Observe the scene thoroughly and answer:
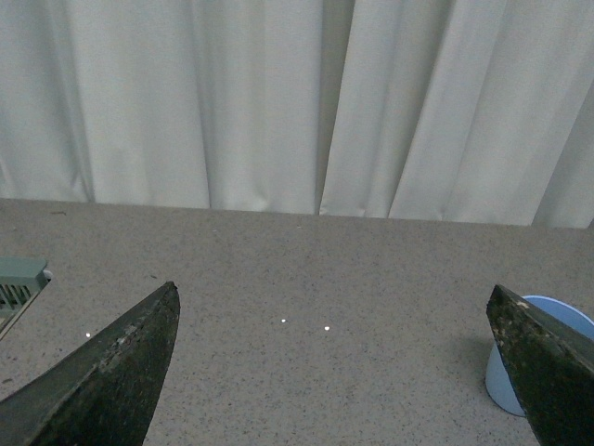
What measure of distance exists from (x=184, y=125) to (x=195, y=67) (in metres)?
0.09

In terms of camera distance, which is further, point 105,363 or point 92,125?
point 92,125

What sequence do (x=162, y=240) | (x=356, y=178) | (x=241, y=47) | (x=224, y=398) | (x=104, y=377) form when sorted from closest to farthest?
(x=104, y=377) < (x=224, y=398) < (x=241, y=47) < (x=162, y=240) < (x=356, y=178)

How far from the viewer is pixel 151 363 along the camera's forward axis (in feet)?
0.27

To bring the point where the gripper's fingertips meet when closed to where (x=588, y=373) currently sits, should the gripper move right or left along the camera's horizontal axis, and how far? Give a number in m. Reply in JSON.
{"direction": "right", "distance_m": 0.044}

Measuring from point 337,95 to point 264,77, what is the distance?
4.40 inches

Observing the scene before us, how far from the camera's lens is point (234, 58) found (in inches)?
21.00

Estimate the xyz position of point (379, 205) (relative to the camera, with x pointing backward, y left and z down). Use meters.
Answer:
(-0.668, -0.150, -0.042)

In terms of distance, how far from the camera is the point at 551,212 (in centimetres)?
68.8

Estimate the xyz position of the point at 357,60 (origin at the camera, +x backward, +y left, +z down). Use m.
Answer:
(-0.506, -0.085, -0.231)

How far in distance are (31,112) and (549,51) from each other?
2.553 feet

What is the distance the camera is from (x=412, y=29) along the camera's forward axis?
1.668ft

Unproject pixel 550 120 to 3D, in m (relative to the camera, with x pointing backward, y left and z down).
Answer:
(-0.568, -0.395, -0.169)

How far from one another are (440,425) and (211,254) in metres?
0.37

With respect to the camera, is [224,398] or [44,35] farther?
[44,35]

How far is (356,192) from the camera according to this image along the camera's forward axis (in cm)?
64.3

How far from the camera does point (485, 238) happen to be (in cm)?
63.9

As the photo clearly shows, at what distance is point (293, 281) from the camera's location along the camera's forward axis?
0.52 meters

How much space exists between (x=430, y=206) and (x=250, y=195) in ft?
1.05

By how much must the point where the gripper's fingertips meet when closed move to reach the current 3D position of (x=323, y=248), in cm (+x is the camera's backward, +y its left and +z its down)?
(-48.1, -3.3, 1.2)

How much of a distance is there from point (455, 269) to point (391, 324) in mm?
168

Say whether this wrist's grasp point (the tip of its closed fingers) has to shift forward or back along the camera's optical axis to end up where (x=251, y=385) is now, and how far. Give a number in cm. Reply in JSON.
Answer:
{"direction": "forward", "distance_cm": 27.7}

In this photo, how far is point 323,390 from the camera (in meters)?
0.38

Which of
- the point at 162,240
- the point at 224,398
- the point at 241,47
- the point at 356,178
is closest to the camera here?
the point at 224,398

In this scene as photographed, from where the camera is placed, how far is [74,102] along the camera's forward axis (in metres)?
0.58

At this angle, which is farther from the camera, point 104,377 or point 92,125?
point 92,125

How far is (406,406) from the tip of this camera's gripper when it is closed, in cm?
33.0
